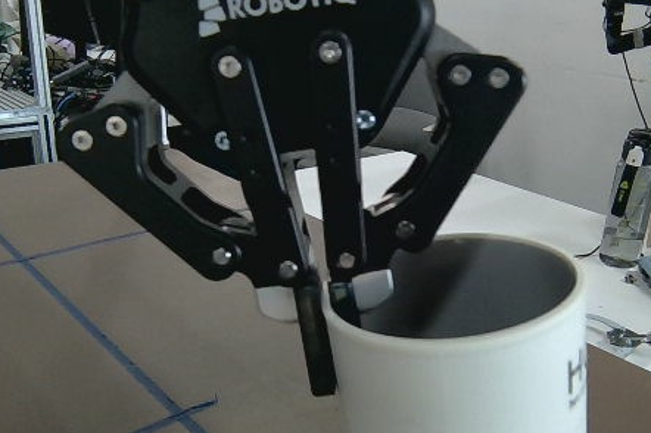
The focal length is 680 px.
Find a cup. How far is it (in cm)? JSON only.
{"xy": [463, 371], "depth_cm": 18.4}
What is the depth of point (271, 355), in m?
0.683
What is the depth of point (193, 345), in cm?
69.2
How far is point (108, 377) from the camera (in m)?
0.632
